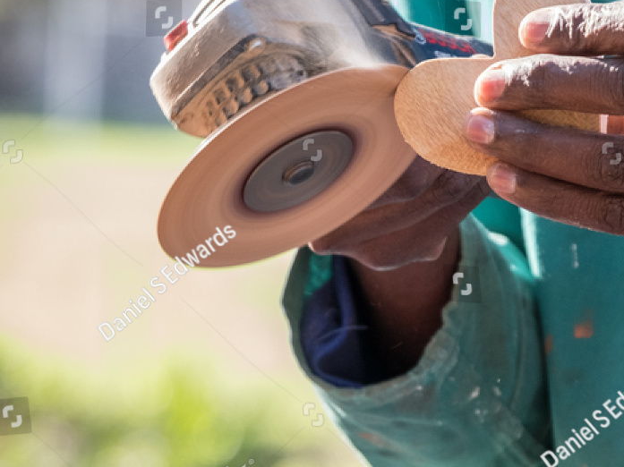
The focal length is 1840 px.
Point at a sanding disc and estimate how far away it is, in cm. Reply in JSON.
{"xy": [288, 165], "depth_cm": 78.2}
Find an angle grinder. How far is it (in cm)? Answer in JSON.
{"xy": [318, 102], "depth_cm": 73.5}
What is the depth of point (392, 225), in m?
0.83
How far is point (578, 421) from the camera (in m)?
0.93
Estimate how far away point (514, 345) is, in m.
0.95
